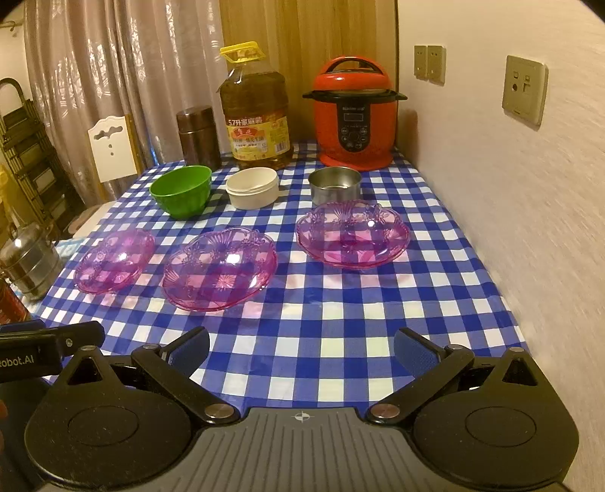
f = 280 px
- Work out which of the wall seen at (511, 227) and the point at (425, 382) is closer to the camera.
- The point at (425, 382).
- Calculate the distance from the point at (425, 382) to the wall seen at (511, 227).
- ~39.7 centimeters.
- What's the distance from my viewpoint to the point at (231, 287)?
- ~42.4 centimeters.
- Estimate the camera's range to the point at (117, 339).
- ~35.4 centimeters.
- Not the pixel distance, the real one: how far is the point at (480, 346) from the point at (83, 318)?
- ~62.3 centimeters.
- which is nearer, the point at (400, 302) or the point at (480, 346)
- The point at (480, 346).
